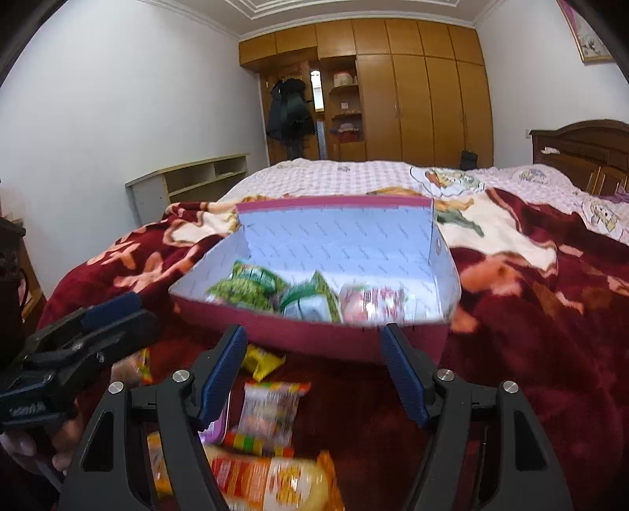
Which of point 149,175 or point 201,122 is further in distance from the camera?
point 201,122

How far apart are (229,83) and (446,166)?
2.81m

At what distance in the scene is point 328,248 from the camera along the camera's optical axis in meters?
0.34

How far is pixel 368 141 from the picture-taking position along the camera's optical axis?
8.327ft

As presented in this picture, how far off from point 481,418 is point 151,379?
23.8 cm

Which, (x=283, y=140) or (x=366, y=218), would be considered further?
(x=283, y=140)

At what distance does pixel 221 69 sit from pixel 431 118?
99.28 inches

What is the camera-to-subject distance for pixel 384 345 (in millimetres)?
105

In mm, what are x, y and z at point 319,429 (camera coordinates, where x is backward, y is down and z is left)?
(-131, 106, -4)

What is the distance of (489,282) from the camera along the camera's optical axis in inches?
8.27

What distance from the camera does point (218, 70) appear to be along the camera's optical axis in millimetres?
1956

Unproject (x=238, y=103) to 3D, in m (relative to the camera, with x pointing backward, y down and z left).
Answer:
(-2.473, -2.037, 0.952)

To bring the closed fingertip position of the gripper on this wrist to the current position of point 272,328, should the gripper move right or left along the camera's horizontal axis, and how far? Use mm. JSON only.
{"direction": "left", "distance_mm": 34}

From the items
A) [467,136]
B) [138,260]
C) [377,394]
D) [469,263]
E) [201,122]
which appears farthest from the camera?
[467,136]

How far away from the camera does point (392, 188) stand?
0.68 metres

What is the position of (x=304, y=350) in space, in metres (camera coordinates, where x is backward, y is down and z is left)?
(-0.192, 0.071, 0.007)

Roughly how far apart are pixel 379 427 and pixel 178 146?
2269mm

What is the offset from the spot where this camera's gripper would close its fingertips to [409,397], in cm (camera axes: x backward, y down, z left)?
(5.7, 1.1, -3.3)

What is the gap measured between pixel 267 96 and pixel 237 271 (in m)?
3.78

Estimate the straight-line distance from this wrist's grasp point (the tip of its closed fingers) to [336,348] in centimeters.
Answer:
6.0

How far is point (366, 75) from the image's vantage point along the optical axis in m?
2.13

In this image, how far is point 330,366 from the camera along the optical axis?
0.599 feet

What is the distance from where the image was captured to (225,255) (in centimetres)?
33.2

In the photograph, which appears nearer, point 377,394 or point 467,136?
point 377,394

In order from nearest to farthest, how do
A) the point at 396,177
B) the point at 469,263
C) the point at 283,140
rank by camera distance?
1. the point at 469,263
2. the point at 396,177
3. the point at 283,140

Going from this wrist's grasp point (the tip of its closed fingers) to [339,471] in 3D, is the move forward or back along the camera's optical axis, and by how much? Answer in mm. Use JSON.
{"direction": "back", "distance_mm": 27}

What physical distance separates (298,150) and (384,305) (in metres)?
3.30
